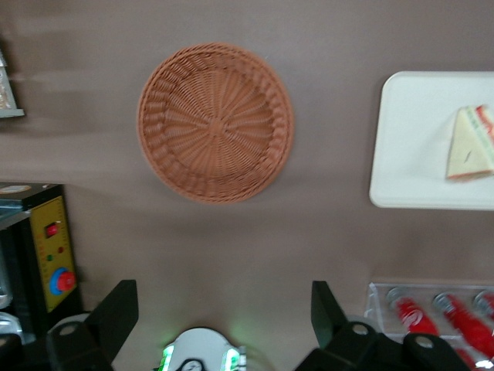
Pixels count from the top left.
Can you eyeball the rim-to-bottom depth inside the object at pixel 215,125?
0.048 metres
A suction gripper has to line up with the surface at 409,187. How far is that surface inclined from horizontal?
0 degrees
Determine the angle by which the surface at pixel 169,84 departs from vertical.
37 degrees
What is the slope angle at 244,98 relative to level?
3 degrees
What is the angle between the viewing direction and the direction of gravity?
16 degrees
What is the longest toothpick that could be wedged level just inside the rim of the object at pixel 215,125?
0.276 metres
